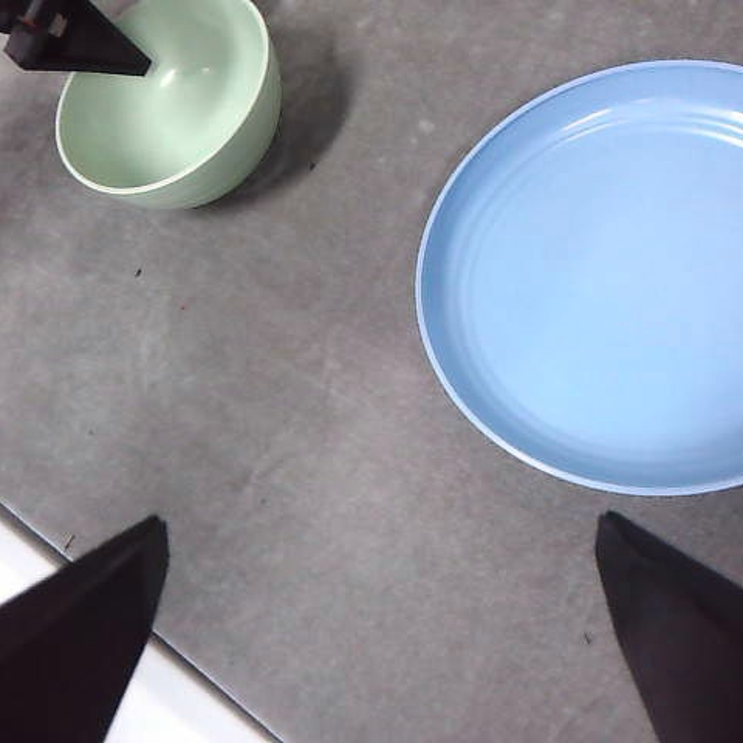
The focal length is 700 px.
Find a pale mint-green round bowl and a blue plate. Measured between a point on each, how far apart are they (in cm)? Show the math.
Pale mint-green round bowl: at (172, 138), depth ≈ 43.5 cm
Blue plate: at (640, 287), depth ≈ 31.5 cm
Gap in the image plane ≈ 26.8 cm
Depth gap = 43.5 − 31.5 = 12.0 cm
Distance = √(gap in the image plane² + depth gap²) = √(26.8² + 12.0²) = 29.4 cm
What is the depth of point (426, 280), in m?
0.334
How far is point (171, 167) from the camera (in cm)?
43.0
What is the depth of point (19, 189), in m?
0.474
